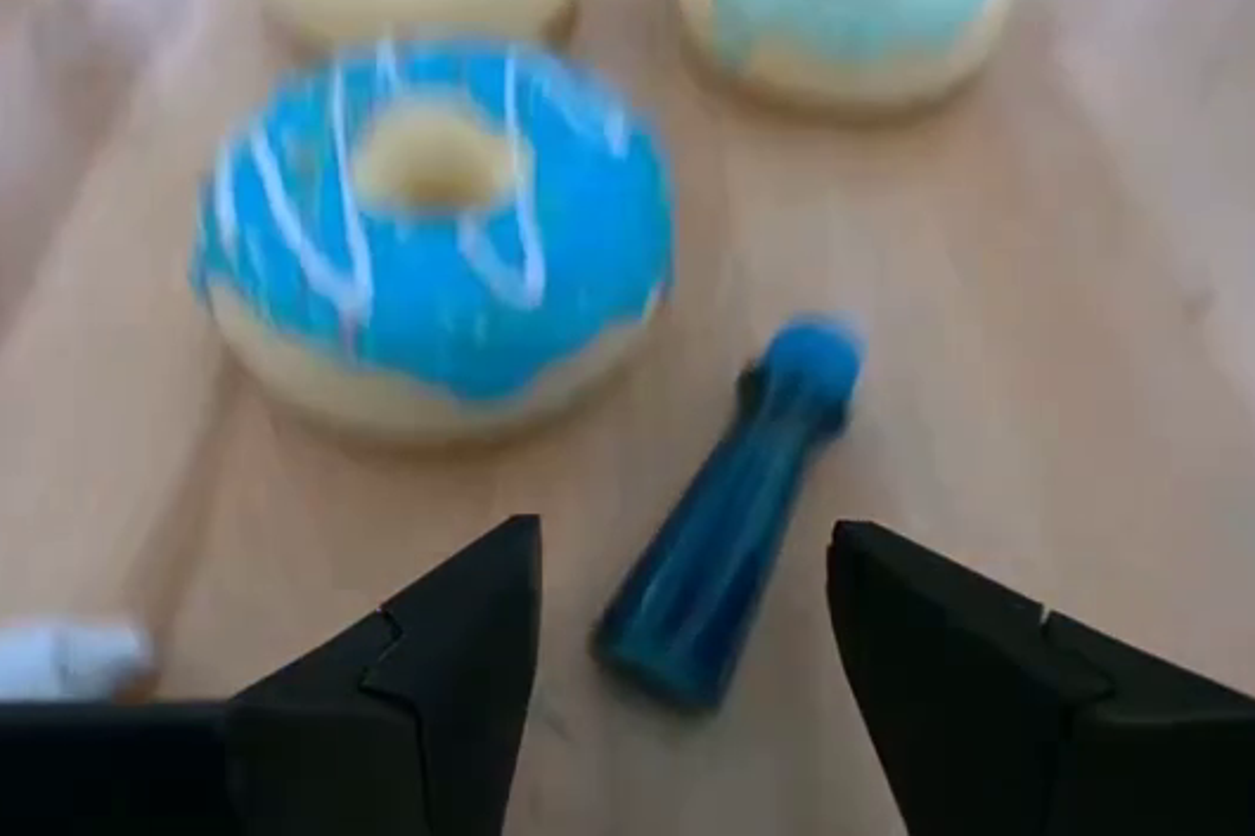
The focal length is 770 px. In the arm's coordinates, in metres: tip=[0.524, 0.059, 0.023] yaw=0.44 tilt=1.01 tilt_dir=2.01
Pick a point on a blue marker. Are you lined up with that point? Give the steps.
Blue marker: at (735, 522)
Where the gripper would land if lowered vertically: (682, 542)
Offset right in the picture ≈ 0.008 m
Offset up in the picture ≈ 0.003 m
Picture right, in the arm's axes = (cos(yaw), sin(yaw)) = (cos(0.44), sin(0.44)) = (0.905, 0.426)
Picture up, in the arm's axes = (-sin(yaw), cos(yaw)) = (-0.426, 0.905)
Move = offset right × picture right + offset up × picture up = 0.008 × (0.905, 0.426) + 0.003 × (-0.426, 0.905) = (0.006, 0.006) m
Goal = tip + move = (0.524, 0.059) + (0.006, 0.006) = (0.530, 0.065) m
Distance to move = √(0.006² + 0.006²) = 0.008 m
Lined up (within 0.02 m)? 0.008 < 0.02, so yes
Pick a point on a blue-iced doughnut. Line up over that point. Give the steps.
Blue-iced doughnut: at (432, 230)
Where the gripper would land if lowered vertically: (682, 542)
Offset right in the picture ≈ -0.038 m
Offset up in the picture ≈ 0.043 m
Picture right, in the arm's axes = (cos(yaw), sin(yaw)) = (cos(0.44), sin(0.44)) = (0.905, 0.426)
Picture up, in the arm's axes = (-sin(yaw), cos(yaw)) = (-0.426, 0.905)
Move = offset right × picture right + offset up × picture up = -0.038 × (0.905, 0.426) + 0.043 × (-0.426, 0.905) = (-0.053, 0.023) m
Goal = tip + move = (0.524, 0.059) + (-0.053, 0.023) = (0.471, 0.082) m
Distance to move = √((-0.053)² + 0.023²) = 0.058 m
Lined up before moving (within 0.02 m)? 0.058 ≥ 0.02, so no
